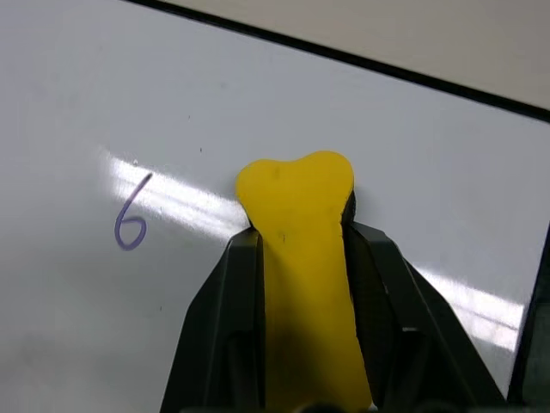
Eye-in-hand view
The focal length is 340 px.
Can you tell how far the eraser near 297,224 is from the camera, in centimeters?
About 9.4 cm.
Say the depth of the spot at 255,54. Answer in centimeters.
About 12.9 cm.
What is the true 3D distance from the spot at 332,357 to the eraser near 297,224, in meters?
About 0.035 m.
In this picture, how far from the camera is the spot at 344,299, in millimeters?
About 88 mm.
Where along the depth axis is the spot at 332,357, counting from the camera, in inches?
About 3.4 in.
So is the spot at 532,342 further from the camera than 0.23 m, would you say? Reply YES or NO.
NO.
